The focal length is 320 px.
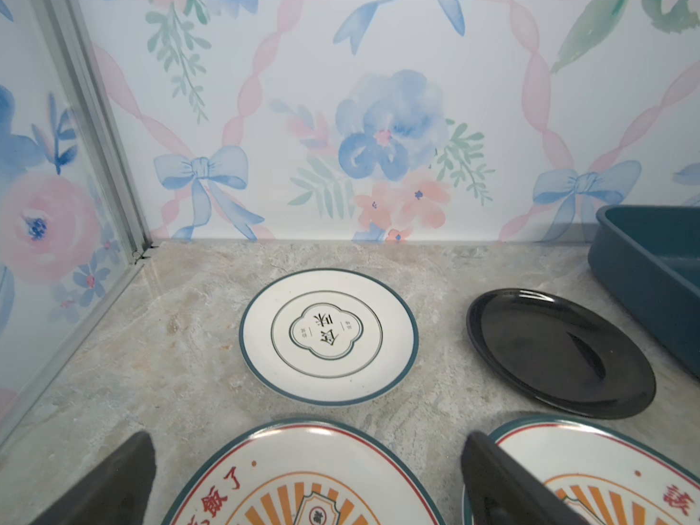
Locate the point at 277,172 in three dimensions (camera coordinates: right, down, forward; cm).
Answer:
(-11.0, -12.6, 46.8)

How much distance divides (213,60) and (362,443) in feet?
1.43

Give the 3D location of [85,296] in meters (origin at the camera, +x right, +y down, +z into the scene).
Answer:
(-0.353, 0.043, 0.388)

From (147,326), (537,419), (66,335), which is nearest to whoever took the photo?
(537,419)

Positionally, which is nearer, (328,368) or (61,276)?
(328,368)

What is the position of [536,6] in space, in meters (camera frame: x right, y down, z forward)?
(0.212, -0.277, 0.400)

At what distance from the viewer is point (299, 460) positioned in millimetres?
228

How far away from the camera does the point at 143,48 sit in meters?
0.38

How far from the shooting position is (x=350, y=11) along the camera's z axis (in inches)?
15.03

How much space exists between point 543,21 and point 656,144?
0.24 m

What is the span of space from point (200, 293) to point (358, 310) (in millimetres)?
193

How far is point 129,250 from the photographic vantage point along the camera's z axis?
18.42 inches

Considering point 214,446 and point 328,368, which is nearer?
point 214,446

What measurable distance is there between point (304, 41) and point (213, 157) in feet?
0.63

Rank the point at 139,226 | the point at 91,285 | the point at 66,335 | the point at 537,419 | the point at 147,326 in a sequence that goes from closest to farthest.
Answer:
the point at 537,419 < the point at 147,326 < the point at 66,335 < the point at 91,285 < the point at 139,226

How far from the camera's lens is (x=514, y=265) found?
1.512ft

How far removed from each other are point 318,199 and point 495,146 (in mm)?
261

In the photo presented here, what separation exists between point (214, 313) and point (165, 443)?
0.14 metres

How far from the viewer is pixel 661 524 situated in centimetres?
23.1

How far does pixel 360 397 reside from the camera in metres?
0.26

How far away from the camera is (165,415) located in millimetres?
253

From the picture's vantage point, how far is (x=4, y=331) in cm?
28.4

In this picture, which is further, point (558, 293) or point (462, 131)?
point (462, 131)
